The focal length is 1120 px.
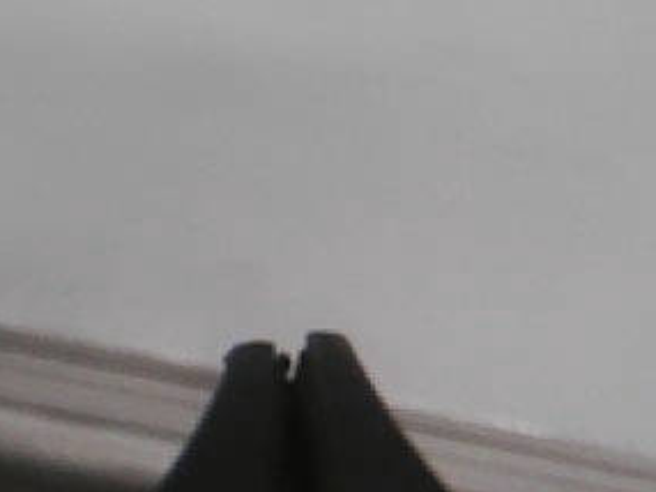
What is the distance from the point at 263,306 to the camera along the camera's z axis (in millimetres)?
189

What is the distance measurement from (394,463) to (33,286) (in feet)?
0.361

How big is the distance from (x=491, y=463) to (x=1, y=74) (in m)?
0.104

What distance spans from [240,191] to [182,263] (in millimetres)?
15

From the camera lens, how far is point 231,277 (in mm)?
189

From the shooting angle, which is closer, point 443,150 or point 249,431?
point 249,431

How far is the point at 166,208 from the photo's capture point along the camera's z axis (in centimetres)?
19.0

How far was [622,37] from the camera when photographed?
0.667 feet

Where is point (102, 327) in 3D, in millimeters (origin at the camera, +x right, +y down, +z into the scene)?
(-37, 13, 187)

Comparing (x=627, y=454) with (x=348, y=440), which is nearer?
(x=348, y=440)

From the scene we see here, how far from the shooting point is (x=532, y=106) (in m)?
0.199

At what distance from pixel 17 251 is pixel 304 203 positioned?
0.160 feet

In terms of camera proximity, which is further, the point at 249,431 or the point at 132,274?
the point at 132,274

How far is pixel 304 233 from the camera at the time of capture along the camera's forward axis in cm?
19.1

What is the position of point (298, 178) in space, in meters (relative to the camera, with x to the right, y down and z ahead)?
(-0.005, -0.012, 0.193)

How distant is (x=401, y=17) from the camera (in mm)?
200

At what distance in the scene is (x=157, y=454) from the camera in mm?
188

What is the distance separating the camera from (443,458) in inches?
7.45

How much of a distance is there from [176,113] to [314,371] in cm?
9.5

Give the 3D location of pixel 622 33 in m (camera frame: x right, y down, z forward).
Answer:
(0.054, -0.039, 0.203)
